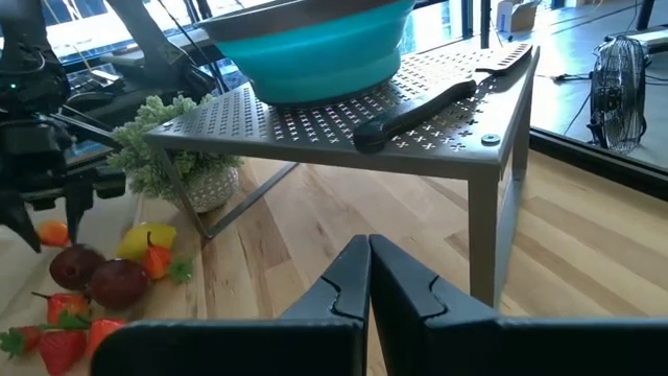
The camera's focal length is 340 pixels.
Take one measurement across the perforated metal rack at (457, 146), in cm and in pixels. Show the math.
Actual size ≈ 36.2 cm
Edge pixels: (184, 114), (522, 178)
Size in pixels = sqrt((522 - 184)^2 + (178 - 114)^2) = 344 px
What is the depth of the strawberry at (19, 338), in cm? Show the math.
Actual size ≈ 2.3 cm
Edge pixels: (18, 327), (22, 354)
Size in pixels = sqrt((22 - 18)^2 + (354 - 327)^2) = 27 px
Depth = focal length * actual size / size in pixels = 340 * 2.3 / 27 = 29.0 cm
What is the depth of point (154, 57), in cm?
59.9
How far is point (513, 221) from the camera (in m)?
0.31
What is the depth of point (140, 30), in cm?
57.1
